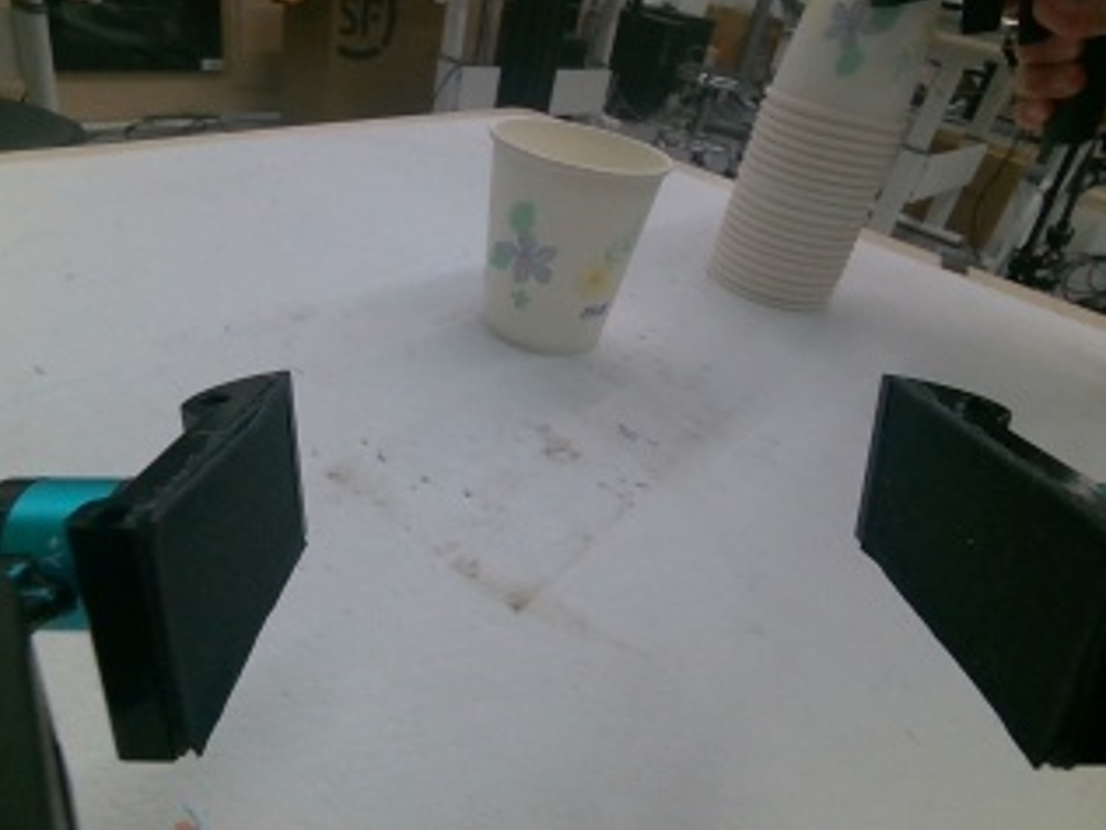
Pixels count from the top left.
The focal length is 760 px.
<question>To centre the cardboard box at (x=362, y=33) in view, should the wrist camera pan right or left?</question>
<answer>left</answer>
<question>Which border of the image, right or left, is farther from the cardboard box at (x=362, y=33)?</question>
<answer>right</answer>
